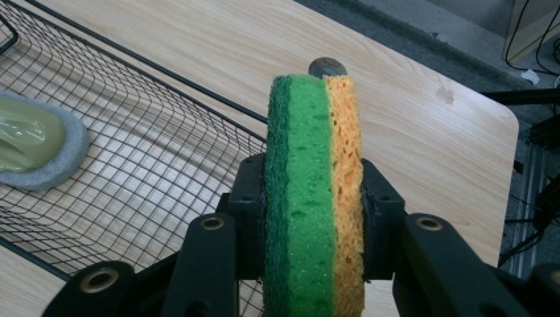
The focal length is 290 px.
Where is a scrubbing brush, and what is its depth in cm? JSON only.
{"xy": [44, 135], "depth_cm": 23.9}
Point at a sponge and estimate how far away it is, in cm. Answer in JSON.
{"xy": [313, 246], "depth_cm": 7.0}
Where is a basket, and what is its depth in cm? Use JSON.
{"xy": [151, 181], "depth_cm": 27.6}
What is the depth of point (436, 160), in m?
0.331
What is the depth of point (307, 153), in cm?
7.6
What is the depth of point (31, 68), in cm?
29.6
